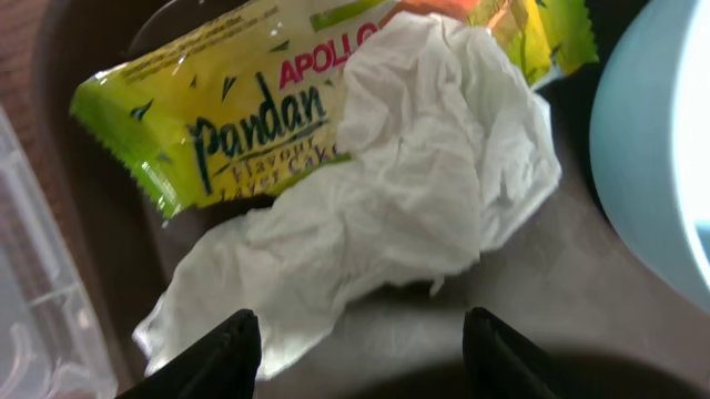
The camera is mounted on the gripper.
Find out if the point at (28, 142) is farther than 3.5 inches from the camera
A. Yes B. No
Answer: A. Yes
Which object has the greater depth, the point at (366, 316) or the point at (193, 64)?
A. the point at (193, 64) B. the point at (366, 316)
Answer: B. the point at (366, 316)
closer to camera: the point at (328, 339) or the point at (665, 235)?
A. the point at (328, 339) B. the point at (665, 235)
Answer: B. the point at (665, 235)
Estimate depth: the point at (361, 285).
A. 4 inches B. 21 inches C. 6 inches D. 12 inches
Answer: A. 4 inches
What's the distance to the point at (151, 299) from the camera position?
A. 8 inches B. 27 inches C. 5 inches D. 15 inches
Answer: C. 5 inches
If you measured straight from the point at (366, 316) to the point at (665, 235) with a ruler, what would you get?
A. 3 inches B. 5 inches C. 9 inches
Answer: A. 3 inches
